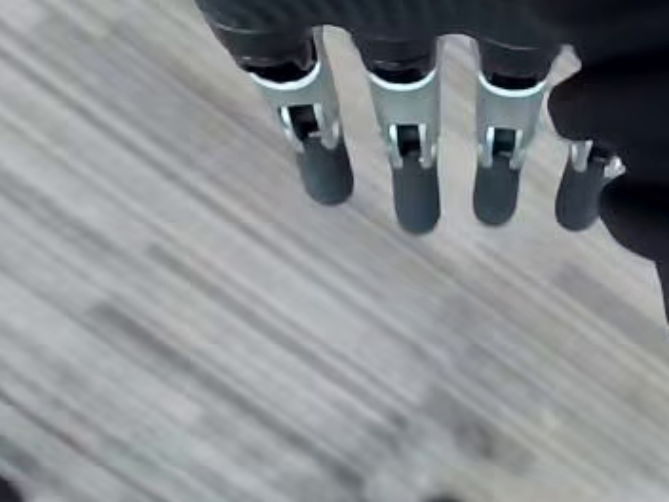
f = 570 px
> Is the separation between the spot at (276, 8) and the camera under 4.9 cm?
No
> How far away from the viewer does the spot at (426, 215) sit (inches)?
Maybe 9.0 in.
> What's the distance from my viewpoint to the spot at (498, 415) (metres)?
The camera is 0.546 m from the spot at (498, 415).
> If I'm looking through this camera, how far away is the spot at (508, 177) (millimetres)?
About 173 mm.
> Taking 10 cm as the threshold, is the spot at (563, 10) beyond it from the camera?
No
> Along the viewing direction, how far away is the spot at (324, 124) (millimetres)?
Approximately 165 mm.
